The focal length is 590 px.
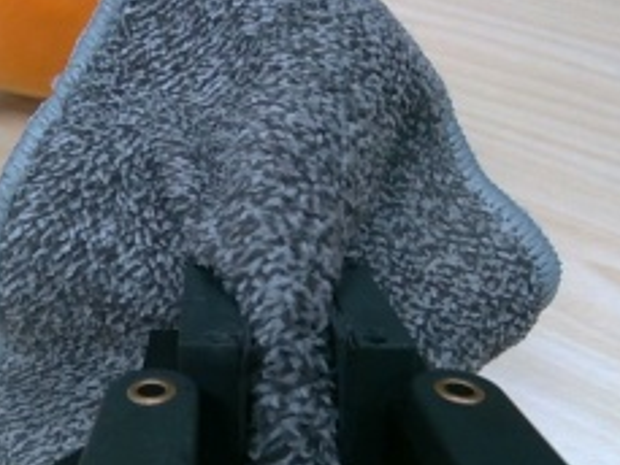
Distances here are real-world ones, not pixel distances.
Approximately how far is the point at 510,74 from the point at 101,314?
0.720 feet

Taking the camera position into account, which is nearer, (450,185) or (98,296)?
(98,296)

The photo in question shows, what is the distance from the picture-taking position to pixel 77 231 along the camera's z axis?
98mm

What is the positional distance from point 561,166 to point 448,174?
0.128 metres

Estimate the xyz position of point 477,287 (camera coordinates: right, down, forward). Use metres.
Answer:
(0.029, 0.010, 0.110)

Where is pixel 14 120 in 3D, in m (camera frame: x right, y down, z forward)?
(-0.121, -0.046, 0.227)

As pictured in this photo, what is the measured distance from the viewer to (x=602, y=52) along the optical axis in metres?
0.278

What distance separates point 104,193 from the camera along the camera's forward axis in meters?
0.100

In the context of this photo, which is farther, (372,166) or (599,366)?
(599,366)

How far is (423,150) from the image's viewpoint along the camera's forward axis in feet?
0.407

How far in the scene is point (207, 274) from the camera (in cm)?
9.1

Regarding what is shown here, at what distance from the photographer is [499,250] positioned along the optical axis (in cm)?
11.5

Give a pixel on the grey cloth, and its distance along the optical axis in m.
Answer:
(255,179), 0.091 m

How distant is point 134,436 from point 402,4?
27.3 cm

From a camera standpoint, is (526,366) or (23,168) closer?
(23,168)

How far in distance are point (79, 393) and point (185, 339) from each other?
3.2cm

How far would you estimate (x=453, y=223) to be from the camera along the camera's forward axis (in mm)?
117

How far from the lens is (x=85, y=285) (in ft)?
0.323
